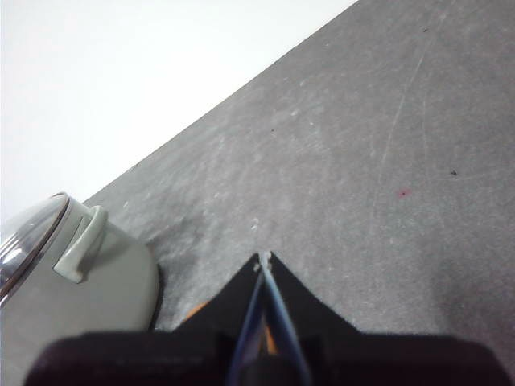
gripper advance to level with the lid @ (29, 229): 11 inches.
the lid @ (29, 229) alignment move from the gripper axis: Left: 11 inches and down: 5 inches.
